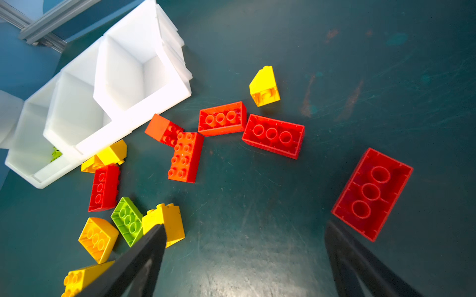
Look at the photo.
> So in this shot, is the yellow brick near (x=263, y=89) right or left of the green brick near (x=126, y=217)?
Right
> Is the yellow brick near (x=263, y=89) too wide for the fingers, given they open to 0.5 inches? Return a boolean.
True
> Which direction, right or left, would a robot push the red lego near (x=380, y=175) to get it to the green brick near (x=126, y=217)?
Left
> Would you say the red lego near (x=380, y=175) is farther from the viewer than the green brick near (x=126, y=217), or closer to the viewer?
Closer
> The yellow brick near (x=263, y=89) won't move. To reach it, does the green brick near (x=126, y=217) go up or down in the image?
Up
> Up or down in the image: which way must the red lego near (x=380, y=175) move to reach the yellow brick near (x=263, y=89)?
Up
